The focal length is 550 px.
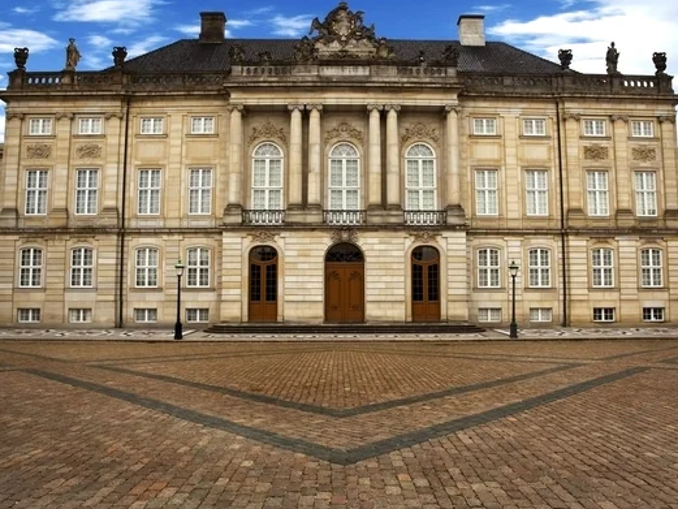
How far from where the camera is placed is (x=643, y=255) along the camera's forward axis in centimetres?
3468

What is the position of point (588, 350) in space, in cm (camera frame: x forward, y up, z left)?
(2114, -376, -976)

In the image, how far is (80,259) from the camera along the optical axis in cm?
3480

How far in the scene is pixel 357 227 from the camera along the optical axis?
107 feet

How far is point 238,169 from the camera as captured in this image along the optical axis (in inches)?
1327

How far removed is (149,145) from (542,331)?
2702cm

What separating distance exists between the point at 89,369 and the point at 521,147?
95.9ft

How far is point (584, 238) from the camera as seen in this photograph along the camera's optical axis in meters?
34.6

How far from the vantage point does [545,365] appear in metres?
16.6

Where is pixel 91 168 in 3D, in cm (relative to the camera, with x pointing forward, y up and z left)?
(3536, 552, 1589)

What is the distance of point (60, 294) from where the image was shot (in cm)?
3428

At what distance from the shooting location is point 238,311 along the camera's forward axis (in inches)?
1276

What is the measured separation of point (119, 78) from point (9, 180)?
948 centimetres

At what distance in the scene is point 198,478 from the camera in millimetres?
6446

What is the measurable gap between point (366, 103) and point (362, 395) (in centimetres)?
2547

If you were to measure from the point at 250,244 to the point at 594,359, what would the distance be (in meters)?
20.7

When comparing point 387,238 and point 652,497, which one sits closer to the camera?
point 652,497

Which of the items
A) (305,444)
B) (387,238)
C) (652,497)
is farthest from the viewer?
(387,238)

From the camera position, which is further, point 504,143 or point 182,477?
point 504,143

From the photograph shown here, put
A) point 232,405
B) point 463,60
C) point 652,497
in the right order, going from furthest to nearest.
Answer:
point 463,60 > point 232,405 > point 652,497

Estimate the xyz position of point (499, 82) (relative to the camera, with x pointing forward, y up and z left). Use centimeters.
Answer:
(3539, 1120, -1044)

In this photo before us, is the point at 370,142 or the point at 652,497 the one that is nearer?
the point at 652,497

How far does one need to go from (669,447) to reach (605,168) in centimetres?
3156
